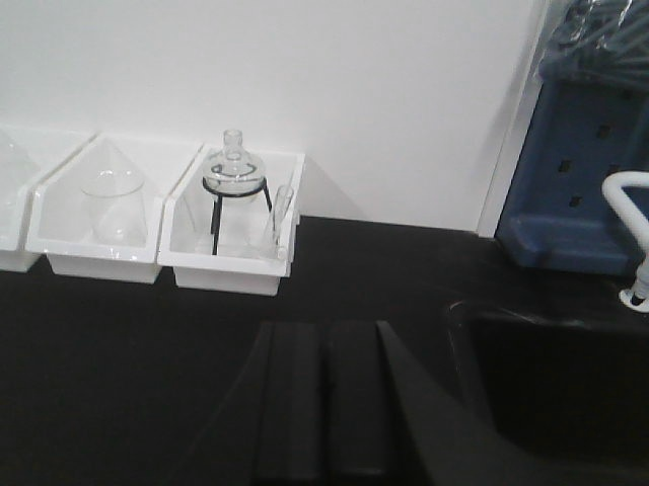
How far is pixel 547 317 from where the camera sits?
25.26 inches

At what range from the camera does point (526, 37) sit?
0.653m

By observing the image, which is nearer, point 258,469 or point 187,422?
point 258,469

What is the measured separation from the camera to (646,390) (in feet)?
1.817

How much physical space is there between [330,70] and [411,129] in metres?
0.143

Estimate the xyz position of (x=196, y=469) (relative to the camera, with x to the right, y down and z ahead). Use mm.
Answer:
(-17, 32, 66)

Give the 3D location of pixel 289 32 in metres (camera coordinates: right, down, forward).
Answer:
(-0.045, -0.257, 0.665)

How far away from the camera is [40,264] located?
0.646m

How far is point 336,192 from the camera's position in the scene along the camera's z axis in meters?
0.784

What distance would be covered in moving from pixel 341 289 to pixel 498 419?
24.1cm

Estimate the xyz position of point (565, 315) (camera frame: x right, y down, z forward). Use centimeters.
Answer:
(30.9, 11.4, 64.6)

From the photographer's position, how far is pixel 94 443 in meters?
0.450

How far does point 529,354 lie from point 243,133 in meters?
0.485

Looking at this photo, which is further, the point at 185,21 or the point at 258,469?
the point at 185,21

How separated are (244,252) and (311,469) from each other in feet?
1.909

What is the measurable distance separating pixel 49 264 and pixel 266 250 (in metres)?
0.278

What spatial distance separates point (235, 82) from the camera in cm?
70.3

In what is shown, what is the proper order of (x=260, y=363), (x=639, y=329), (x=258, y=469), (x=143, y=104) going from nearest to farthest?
(x=258, y=469), (x=260, y=363), (x=639, y=329), (x=143, y=104)

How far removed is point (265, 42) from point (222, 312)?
361 millimetres

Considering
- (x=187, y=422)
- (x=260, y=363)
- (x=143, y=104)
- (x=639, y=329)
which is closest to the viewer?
(x=260, y=363)

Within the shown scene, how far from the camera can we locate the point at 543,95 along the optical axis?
66.9 cm

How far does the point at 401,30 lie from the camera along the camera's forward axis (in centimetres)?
65.6

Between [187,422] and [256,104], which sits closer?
[187,422]
